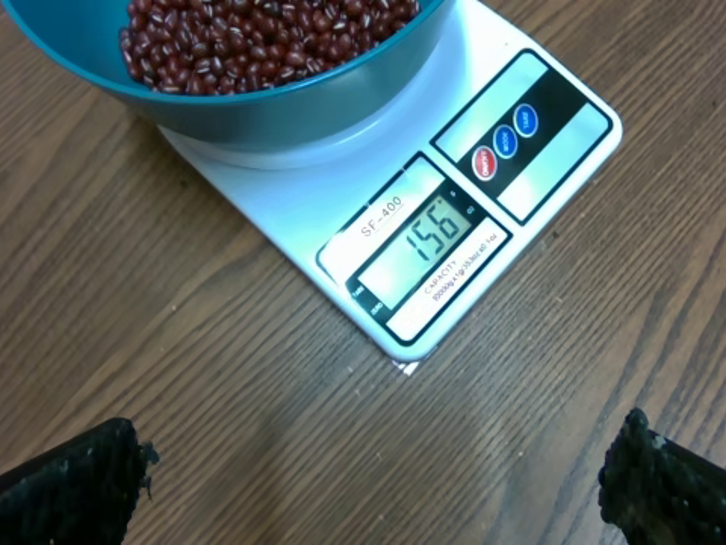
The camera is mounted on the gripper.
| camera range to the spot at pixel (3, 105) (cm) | 27.0 |
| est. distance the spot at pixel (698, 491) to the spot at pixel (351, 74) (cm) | 12.7 |
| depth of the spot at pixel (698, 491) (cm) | 7.0 |
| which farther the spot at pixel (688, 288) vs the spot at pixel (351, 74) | spot at pixel (688, 288) |
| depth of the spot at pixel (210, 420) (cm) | 21.7 |
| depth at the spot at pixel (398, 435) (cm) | 20.9 |
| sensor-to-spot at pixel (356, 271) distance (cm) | 20.9 |
